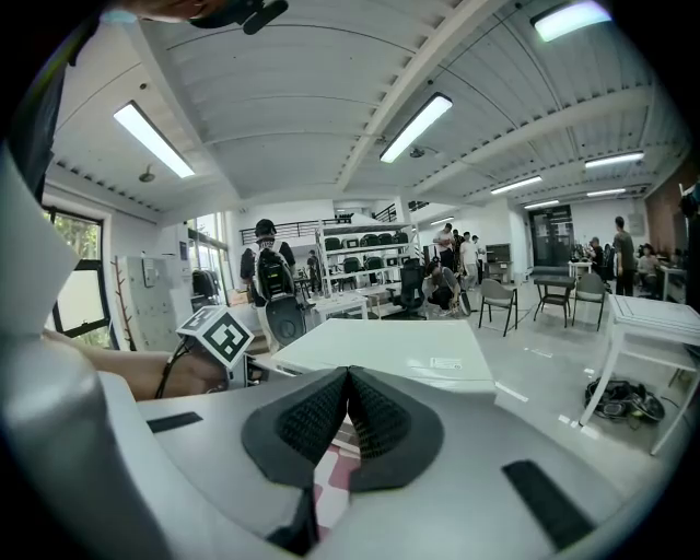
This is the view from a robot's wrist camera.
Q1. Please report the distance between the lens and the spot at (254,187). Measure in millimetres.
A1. Approximately 2504mm.

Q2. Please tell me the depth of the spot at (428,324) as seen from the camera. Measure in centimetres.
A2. The depth is 40.4cm.

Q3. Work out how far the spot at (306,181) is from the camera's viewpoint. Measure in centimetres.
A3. 275.9cm, roughly.

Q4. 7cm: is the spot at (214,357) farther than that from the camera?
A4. yes

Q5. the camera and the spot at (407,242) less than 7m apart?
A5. yes

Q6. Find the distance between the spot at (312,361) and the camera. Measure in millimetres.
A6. Depth: 308mm.

